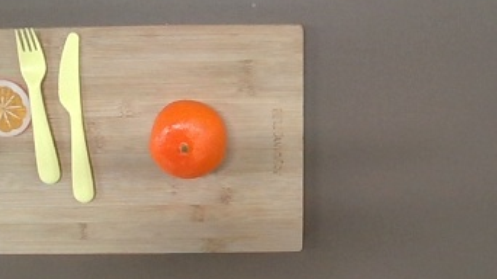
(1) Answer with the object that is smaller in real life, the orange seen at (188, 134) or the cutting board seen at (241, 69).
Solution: the orange
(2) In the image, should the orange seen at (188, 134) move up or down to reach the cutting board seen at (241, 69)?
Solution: up
